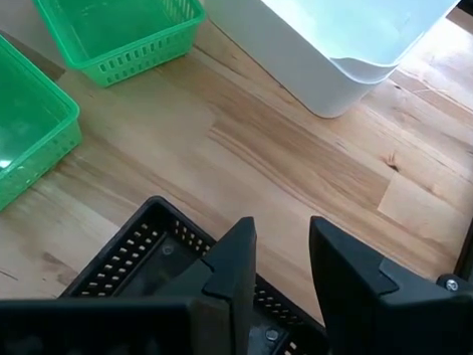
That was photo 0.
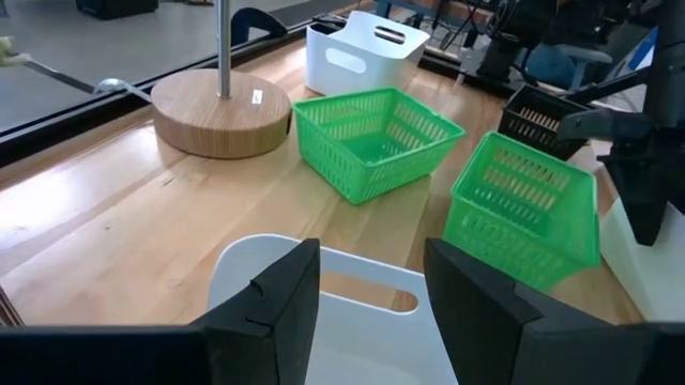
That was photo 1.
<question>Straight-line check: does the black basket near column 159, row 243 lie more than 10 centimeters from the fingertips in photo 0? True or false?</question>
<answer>True.</answer>
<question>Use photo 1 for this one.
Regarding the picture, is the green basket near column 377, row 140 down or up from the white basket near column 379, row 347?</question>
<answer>Up.</answer>
